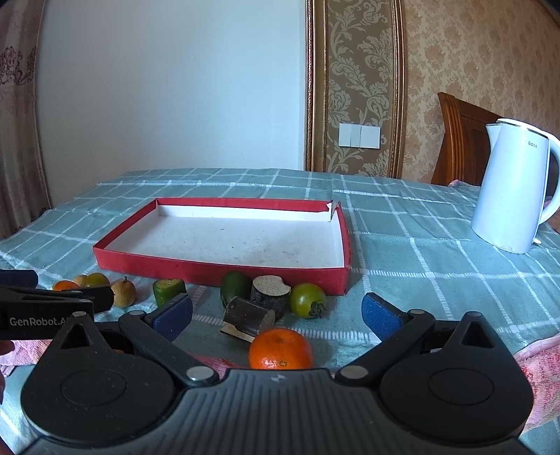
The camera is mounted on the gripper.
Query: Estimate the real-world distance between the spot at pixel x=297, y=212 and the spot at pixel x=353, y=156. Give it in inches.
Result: 25.8 in
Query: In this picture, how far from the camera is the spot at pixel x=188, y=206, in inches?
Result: 17.4 in
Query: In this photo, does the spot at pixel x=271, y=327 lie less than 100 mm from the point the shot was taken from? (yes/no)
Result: No
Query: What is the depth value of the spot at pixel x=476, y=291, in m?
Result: 0.257 m
